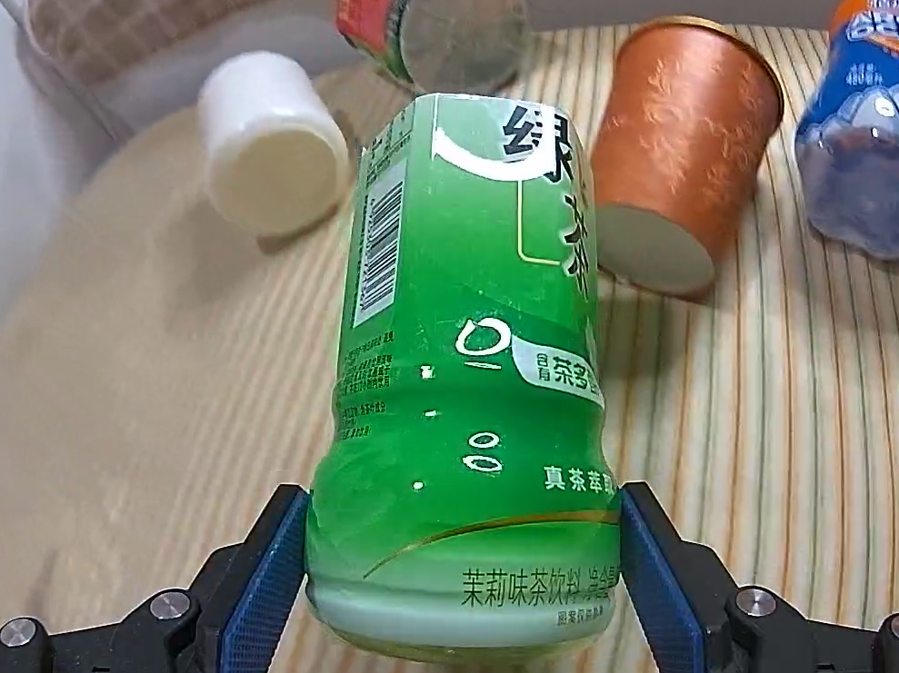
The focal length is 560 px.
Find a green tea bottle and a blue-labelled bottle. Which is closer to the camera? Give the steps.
Green tea bottle: at (464, 380), depth: about 9.6 cm
Blue-labelled bottle: at (882, 133), depth: about 13.2 cm
Compare the depths: 9.6 < 13.2
Answer: green tea bottle
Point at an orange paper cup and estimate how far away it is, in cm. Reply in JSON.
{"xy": [683, 163], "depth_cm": 15.5}
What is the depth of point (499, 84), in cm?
28.4
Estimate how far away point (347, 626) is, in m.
0.087
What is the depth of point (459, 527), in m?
0.086
